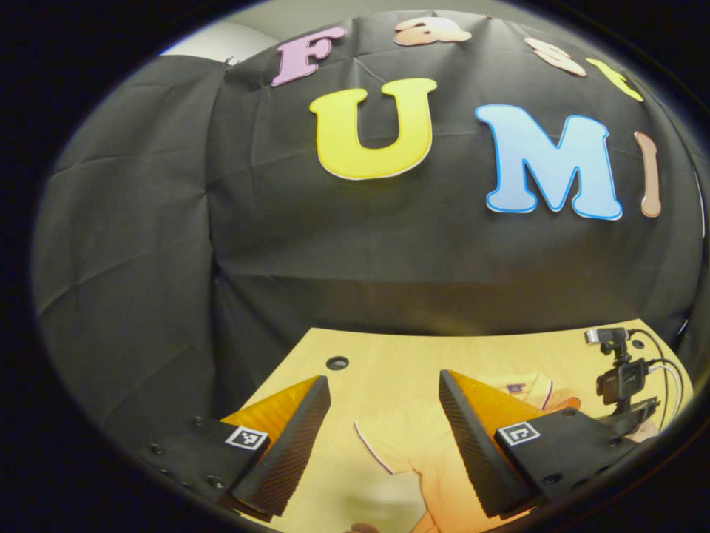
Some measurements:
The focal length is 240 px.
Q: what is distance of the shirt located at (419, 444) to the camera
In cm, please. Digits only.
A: 28
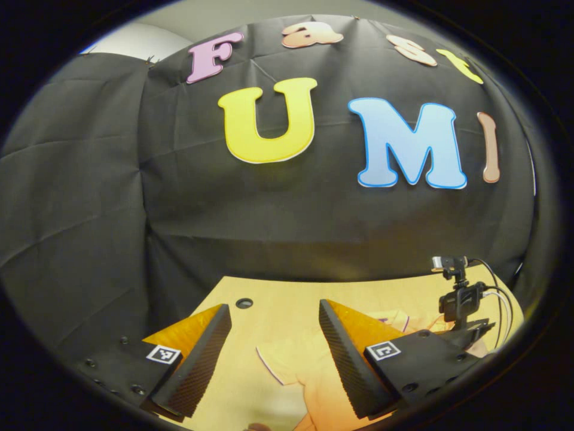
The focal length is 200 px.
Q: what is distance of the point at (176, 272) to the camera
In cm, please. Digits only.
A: 84
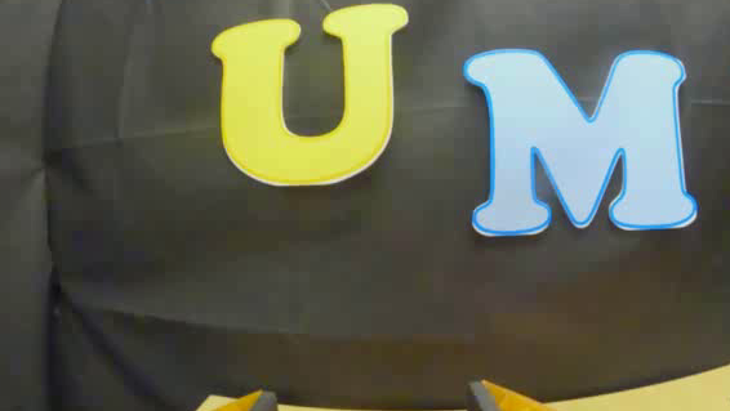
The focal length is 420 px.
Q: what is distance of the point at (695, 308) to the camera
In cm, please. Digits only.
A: 59
